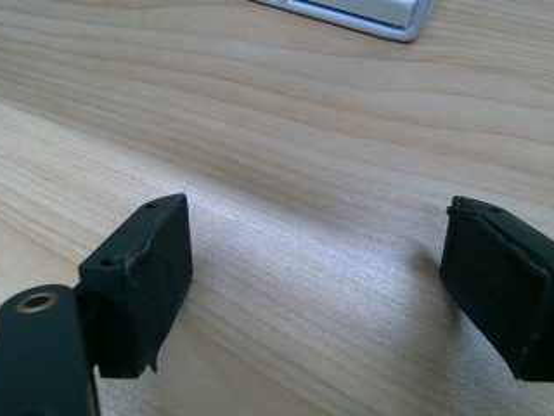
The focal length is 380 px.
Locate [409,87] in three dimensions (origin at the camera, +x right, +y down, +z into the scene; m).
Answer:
(0.049, -0.044, 0.137)

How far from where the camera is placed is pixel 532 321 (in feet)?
0.208

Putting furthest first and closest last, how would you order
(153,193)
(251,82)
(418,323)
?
(251,82), (153,193), (418,323)

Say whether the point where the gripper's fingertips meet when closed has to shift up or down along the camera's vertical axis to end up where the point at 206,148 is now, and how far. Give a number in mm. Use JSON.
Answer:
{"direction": "up", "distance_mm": 26}

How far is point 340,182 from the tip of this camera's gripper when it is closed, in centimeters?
1.8

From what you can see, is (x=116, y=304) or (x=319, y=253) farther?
(x=319, y=253)

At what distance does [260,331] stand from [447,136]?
89 millimetres

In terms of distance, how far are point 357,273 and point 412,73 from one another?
0.271ft

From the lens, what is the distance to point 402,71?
141 millimetres

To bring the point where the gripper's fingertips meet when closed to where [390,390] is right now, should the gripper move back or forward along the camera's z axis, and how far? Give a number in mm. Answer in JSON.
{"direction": "back", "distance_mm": 22}

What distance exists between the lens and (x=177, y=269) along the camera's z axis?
0.084 m

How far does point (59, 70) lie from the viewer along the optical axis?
0.472ft

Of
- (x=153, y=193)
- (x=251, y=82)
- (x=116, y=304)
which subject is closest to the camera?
(x=116, y=304)

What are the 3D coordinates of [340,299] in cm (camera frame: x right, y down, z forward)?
(1.7, 2.5, 10.1)

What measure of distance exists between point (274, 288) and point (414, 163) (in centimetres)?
6.1

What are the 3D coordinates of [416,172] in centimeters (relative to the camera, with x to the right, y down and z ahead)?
(4.5, -1.1, 12.0)

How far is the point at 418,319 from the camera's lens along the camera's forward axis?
9.8cm

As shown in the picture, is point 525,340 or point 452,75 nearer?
point 525,340

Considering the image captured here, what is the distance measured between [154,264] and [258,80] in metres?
0.090

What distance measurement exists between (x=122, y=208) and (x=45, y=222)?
0.074 feet

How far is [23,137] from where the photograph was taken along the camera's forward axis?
12.9cm

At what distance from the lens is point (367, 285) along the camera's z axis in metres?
0.103

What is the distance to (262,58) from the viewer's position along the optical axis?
145 mm

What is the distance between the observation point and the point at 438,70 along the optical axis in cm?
14.1

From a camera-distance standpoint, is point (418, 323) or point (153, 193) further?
point (153, 193)

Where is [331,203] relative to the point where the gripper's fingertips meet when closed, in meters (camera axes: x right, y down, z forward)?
(0.005, -0.008, 0.003)

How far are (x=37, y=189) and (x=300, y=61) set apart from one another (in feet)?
0.332
